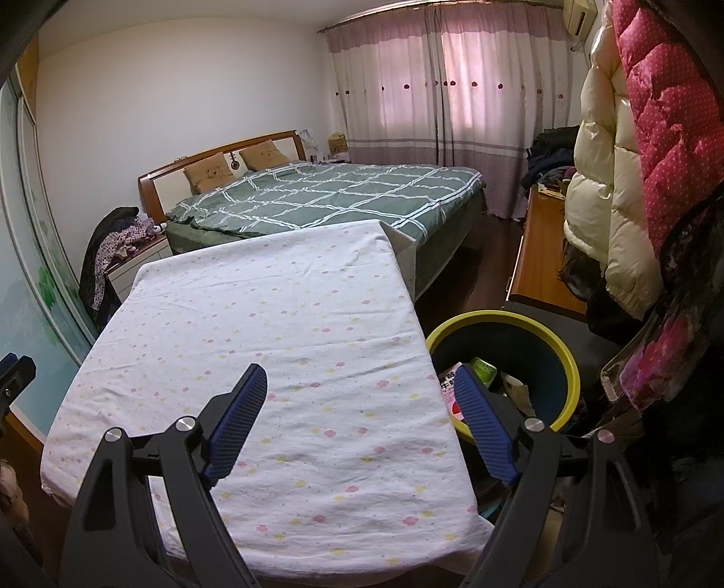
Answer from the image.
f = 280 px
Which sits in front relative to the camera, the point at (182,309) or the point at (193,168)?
The point at (182,309)
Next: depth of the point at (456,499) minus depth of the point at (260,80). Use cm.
Approx. -213 centimetres
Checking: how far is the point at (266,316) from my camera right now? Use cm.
Approx. 39 centimetres
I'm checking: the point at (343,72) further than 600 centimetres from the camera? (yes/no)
No
